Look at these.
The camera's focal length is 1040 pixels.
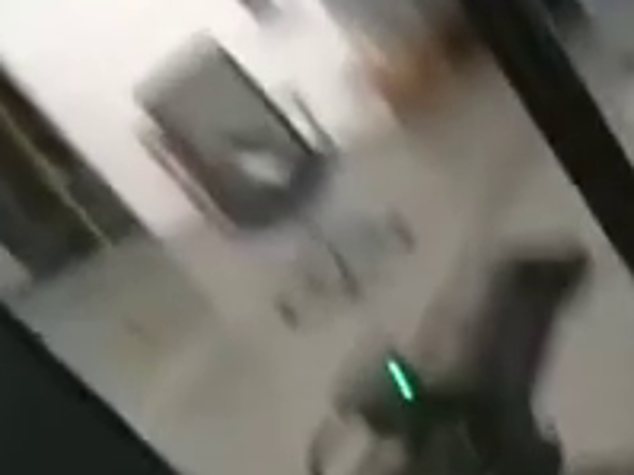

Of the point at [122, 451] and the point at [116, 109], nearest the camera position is the point at [122, 451].
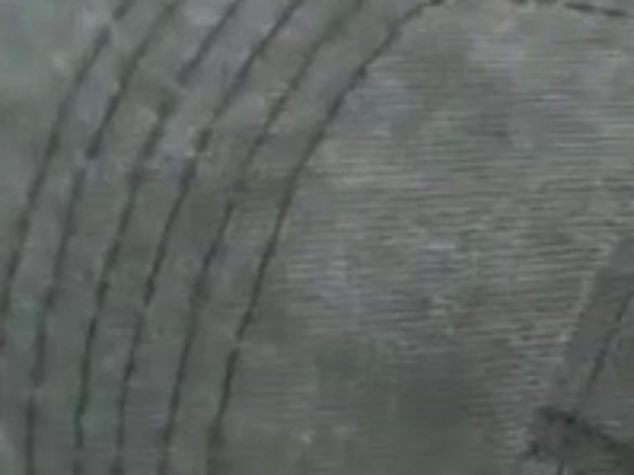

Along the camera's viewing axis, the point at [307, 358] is 0.12 m out.
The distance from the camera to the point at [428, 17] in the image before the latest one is 5.35 m.
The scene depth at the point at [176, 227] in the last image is 0.12 m.
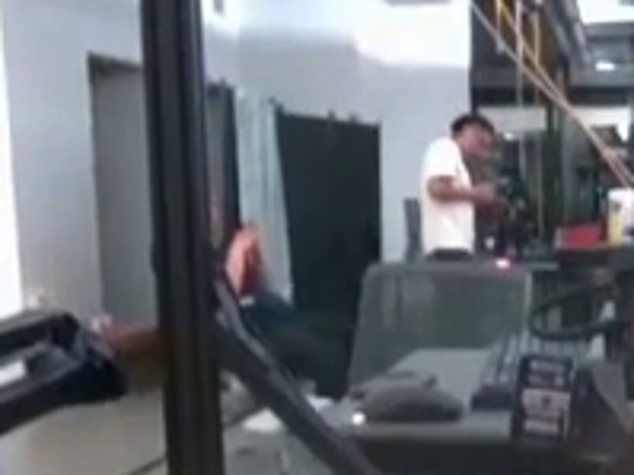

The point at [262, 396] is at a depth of 0.82 m.
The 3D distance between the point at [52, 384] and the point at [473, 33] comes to 4.41 m.
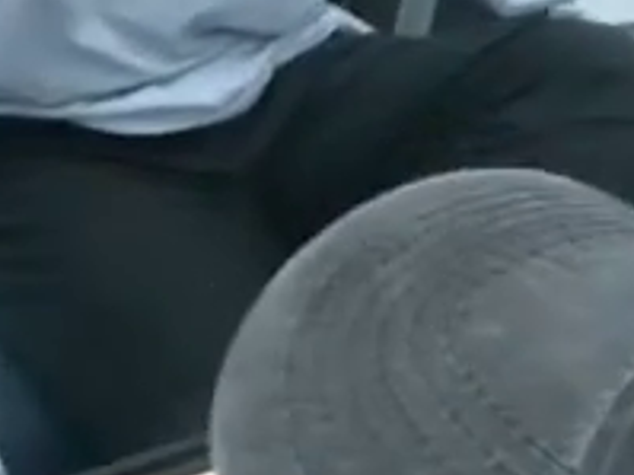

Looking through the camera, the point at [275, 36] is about 0.96 m away.
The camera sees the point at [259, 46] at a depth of 0.96 m.
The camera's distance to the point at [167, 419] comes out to 0.82 m.
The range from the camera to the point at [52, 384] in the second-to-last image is 1.02 m.
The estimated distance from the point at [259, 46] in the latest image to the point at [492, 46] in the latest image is 0.26 m.
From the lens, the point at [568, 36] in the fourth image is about 0.72 m away.
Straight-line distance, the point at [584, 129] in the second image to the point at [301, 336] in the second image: 0.04 m.
